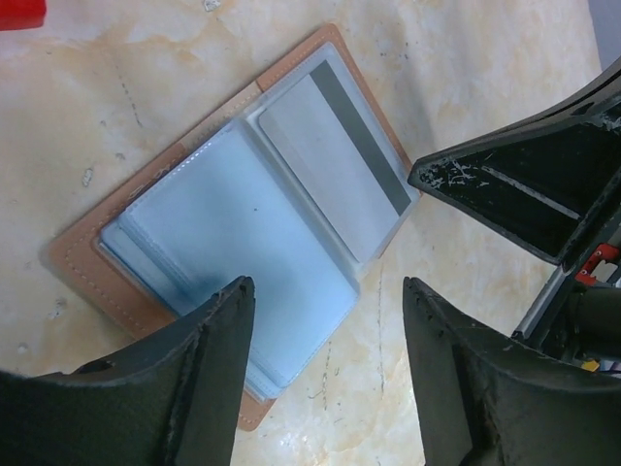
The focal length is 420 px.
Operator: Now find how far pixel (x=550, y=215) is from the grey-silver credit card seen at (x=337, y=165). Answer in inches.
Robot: distance from the grey-silver credit card seen at (x=337, y=165) to pixel (x=550, y=215) is roughly 3.9 inches
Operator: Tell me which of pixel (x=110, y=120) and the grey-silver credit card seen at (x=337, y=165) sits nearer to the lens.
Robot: The nearer to the camera, of pixel (x=110, y=120) and the grey-silver credit card seen at (x=337, y=165), is pixel (x=110, y=120).
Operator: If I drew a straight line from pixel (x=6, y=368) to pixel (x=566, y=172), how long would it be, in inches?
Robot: Going straight from pixel (x=6, y=368) to pixel (x=566, y=172) covers 8.6 inches.
